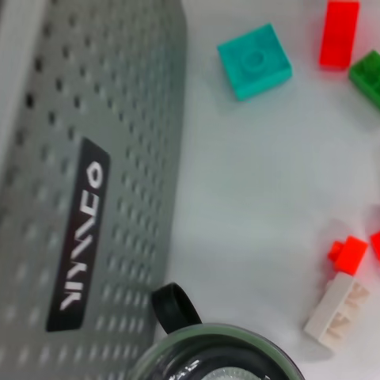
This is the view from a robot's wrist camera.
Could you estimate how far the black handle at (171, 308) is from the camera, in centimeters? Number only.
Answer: 20.1
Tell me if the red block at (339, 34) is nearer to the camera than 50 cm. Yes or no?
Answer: Yes
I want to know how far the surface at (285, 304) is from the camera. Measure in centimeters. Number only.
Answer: 22.7
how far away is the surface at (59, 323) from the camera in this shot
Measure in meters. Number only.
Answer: 0.141
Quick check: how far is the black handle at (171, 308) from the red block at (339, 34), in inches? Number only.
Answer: 6.3
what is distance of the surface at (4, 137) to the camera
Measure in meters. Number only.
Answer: 0.102
